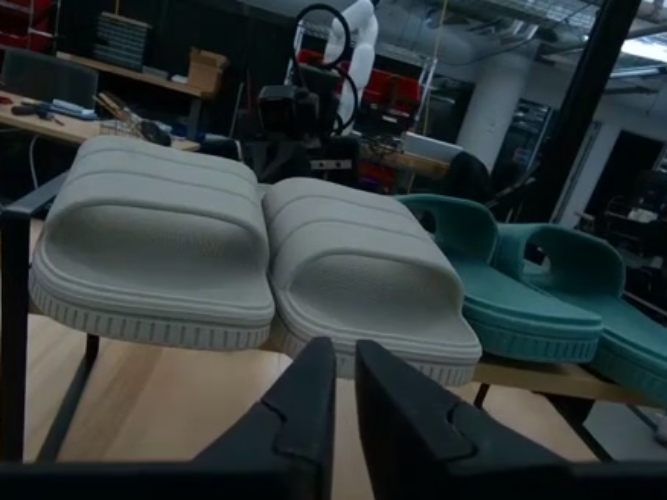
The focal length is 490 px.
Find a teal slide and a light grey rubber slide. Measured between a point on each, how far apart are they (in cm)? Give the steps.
Teal slide: pixel (647, 358), depth ≈ 27.9 cm
Light grey rubber slide: pixel (366, 284), depth ≈ 22.8 cm
Difference across the image ≈ 17.4 cm
Depth difference = 27.9 - 22.8 = 5.1 cm
Straight-line distance = √(difference across the image² + depth difference²) = √(17.4² + 5.1²) = 18.1 cm
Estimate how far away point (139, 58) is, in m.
4.760
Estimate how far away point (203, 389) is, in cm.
43.5
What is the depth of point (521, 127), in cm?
503.2
